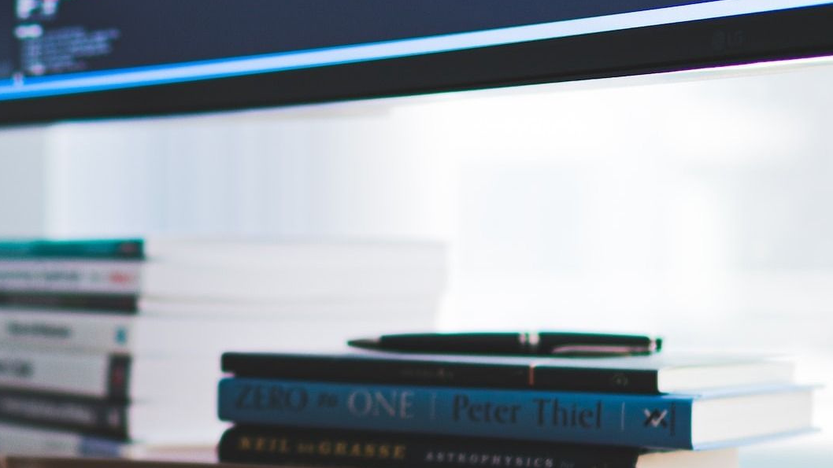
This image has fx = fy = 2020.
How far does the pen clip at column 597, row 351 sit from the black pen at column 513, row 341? Approximately 3.6 centimeters.
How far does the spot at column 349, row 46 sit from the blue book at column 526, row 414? Approximately 19.1 centimeters.
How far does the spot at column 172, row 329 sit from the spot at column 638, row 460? Approximately 35.4 centimeters.
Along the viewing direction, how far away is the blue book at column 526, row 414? Approximately 81.1 centimeters.
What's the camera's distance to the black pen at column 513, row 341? Somewhere near 87.1 centimeters.
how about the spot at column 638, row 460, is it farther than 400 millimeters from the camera Yes
